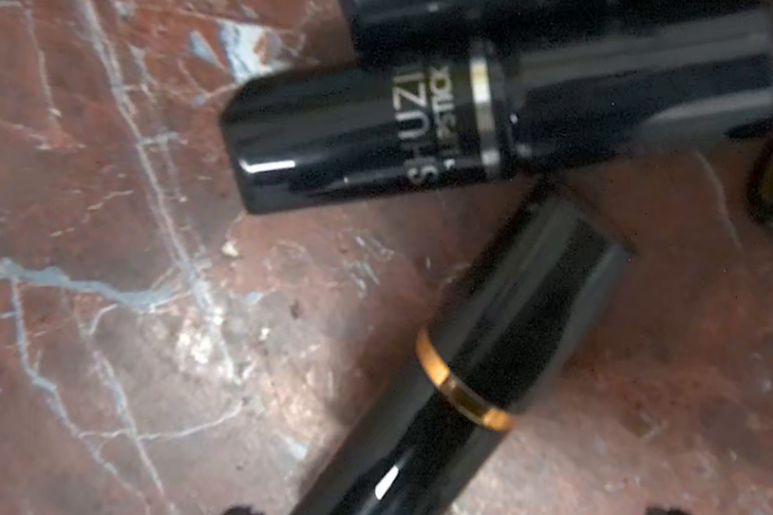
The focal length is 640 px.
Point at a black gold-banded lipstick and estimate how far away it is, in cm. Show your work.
Position in the image: (446, 405)
Opposite edges: (390, 381), (487, 457)
Size in pixels = √((487 - 390)² + (457 - 381)²) = 123 px
Real size ≈ 1.8 cm
Distance = focal length × real size / size in pixels = 640 × 1.8 / 123 = 9.4 cm
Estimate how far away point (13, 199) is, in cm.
11.8
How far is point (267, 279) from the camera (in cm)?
11.4
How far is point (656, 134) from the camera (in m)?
0.087
